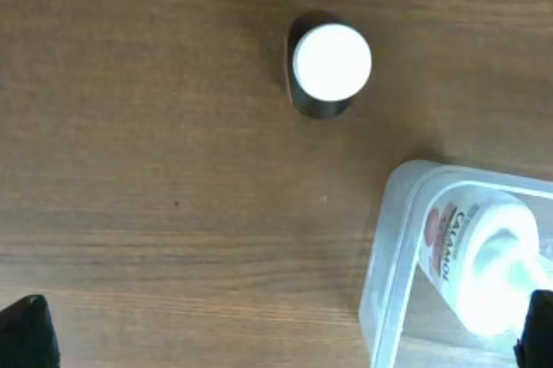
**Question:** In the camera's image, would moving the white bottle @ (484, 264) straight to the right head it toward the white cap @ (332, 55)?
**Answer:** No.

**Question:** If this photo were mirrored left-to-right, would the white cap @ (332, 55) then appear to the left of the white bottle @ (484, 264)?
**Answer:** No.

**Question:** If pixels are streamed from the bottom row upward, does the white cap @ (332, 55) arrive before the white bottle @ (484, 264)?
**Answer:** No.

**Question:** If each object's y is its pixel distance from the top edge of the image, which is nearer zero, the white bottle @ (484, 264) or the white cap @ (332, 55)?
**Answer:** The white cap.

